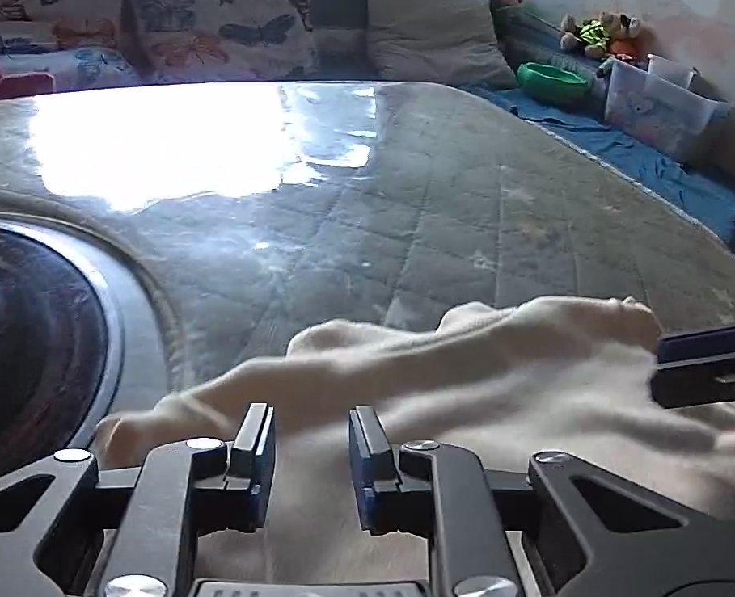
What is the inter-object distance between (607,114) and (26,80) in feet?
6.325

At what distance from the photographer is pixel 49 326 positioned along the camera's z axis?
0.839ft

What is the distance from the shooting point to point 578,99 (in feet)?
7.030

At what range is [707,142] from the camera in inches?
72.90

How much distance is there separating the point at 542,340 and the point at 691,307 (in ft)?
0.626

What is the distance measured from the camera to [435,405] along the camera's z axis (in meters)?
0.213

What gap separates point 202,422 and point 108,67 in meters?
1.604

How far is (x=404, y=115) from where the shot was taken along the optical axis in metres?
0.598

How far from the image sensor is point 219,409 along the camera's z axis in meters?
0.184

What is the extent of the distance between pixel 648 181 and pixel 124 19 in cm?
165.8

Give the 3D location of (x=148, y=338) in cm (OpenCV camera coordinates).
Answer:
(-9.9, 1.9, 26.2)

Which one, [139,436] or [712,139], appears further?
[712,139]

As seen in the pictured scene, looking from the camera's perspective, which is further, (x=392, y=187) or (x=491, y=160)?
(x=491, y=160)

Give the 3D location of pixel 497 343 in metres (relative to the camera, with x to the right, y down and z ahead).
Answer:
(0.056, 0.020, 0.256)

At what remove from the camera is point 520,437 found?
209 millimetres

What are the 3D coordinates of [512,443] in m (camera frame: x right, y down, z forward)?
(0.051, 0.051, 0.205)

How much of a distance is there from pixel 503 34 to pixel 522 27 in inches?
3.73

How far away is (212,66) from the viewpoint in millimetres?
1736

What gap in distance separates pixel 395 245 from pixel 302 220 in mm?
60

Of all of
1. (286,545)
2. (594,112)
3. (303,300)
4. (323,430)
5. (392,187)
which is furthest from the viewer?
(594,112)

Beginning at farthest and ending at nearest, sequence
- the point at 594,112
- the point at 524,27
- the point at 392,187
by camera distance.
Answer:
the point at 524,27, the point at 594,112, the point at 392,187

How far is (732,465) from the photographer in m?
0.215
